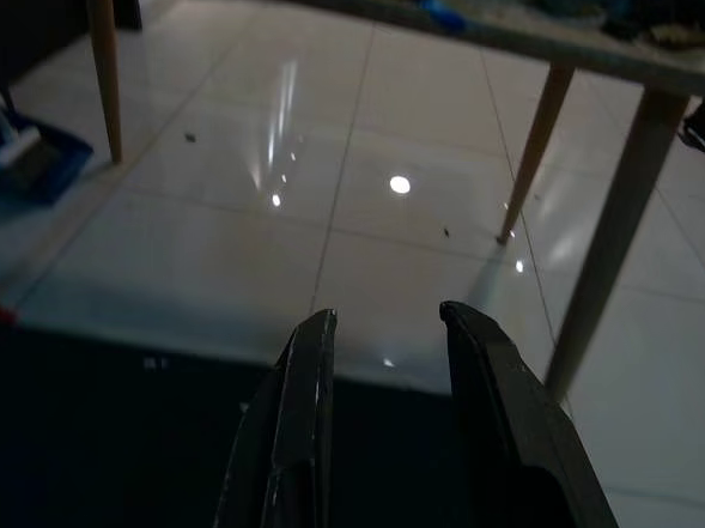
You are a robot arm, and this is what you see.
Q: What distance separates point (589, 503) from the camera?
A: 6.4 cm or so.
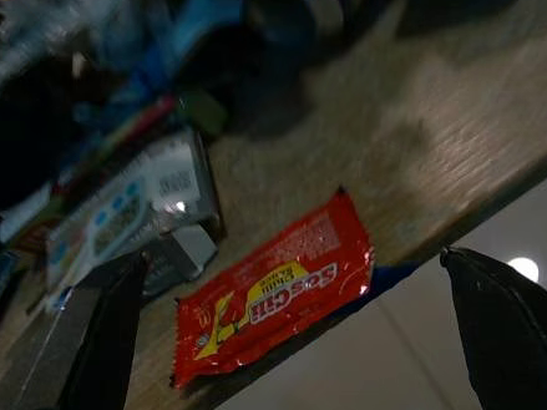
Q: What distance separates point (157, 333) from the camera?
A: 20.0 cm or so.
